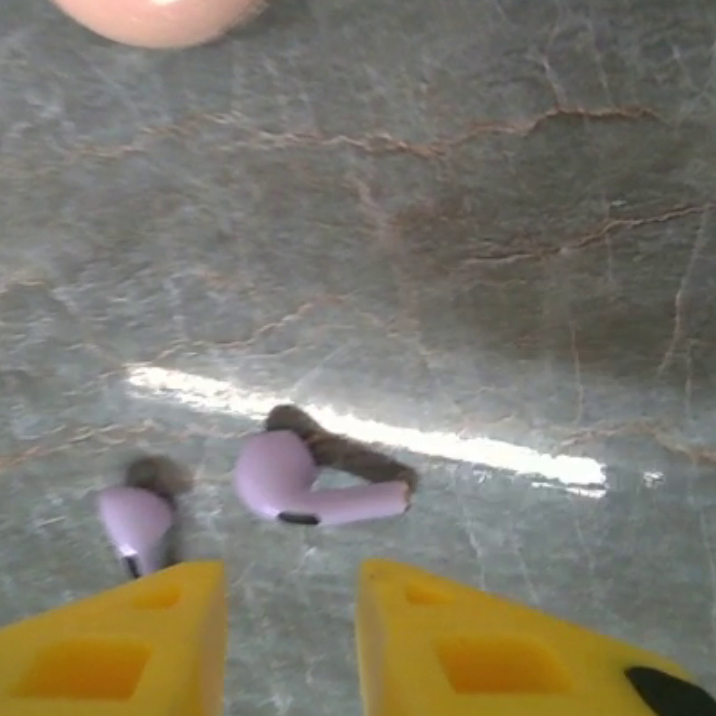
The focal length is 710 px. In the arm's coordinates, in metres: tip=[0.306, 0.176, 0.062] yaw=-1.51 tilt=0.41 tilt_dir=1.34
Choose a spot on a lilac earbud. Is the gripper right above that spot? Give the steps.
Lilac earbud: pixel (275, 471)
Spot straight below the gripper: (382, 439)
Offset right in the image ≈ -0.018 m
Offset up in the image ≈ -0.007 m
Image right, in the arm's axes = (cos(yaw), sin(yaw)) = (cos(-1.51), sin(-1.51)) = (0.061, -0.998)
Image up, in the arm's axes = (-sin(yaw), cos(yaw)) = (0.998, 0.061)
Move = offset right * image right + offset up * image up = -0.018 * (0.061, -0.998) + (-0.007) * (0.998, 0.061) = (-0.008, 0.018) m
New position = tip + move = (0.306, 0.176) + (-0.008, 0.018) = (0.298, 0.194) m
Distance to move = sqrt((-0.008)^2 + 0.018^2) = 0.01970 m
Lined up (within 0.02 m)? 0.01970 < 0.02, so yes
